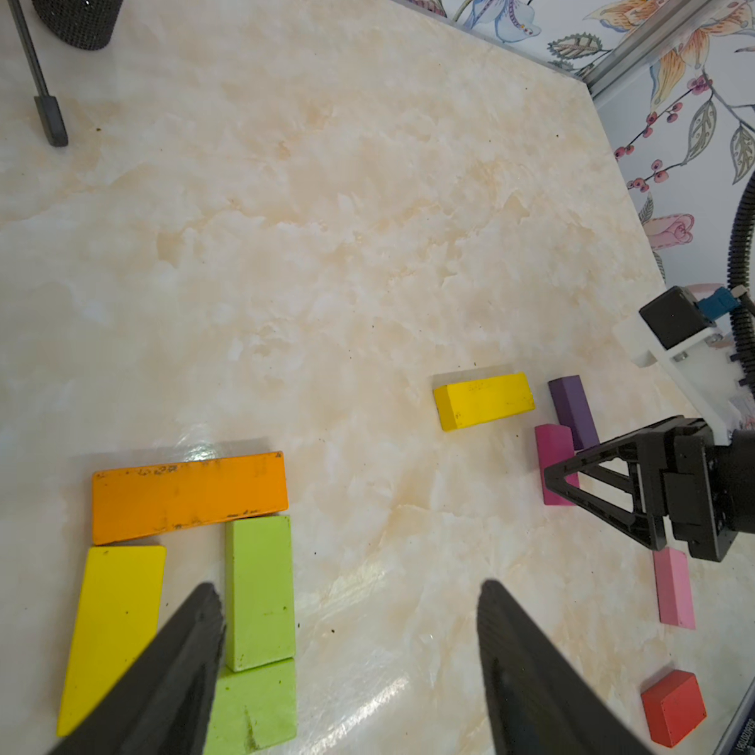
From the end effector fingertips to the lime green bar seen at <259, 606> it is 12 cm.
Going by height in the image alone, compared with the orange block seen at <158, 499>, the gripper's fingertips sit lower.
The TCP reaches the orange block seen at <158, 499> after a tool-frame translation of 9 cm to the left, 5 cm down and 8 cm forward.
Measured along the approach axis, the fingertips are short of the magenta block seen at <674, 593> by 18 cm.
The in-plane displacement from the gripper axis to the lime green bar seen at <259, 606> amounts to 4 cm to the left and 9 cm down.
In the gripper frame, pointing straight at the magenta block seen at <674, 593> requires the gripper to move down.
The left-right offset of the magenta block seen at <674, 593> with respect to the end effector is 28 cm to the right.
